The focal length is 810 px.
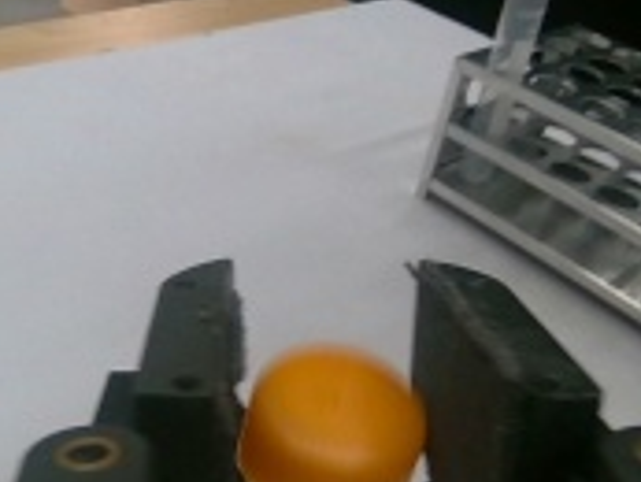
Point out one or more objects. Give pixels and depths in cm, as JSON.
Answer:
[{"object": "held tube", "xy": [331, 439], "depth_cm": 8.9}]

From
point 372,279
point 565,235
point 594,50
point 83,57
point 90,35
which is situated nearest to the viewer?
point 372,279

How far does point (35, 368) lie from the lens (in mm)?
266

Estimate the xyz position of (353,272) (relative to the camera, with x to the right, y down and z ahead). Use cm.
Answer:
(1.3, 1.4, 34.9)

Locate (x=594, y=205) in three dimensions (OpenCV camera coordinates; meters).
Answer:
(0.112, -0.013, 0.345)

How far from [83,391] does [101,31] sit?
37.1 cm

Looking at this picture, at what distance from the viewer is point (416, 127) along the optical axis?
47.9cm

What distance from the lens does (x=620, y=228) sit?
1.117ft

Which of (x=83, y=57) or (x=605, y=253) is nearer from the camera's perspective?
(x=605, y=253)

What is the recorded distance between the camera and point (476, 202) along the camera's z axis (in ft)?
1.27

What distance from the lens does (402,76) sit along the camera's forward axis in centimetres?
54.2

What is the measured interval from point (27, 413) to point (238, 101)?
0.26 meters

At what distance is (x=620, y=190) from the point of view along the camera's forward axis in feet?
1.17

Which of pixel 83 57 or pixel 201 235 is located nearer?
pixel 201 235

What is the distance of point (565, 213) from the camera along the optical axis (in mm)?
382

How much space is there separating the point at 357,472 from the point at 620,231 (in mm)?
280

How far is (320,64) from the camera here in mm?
534

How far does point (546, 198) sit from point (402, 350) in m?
0.12
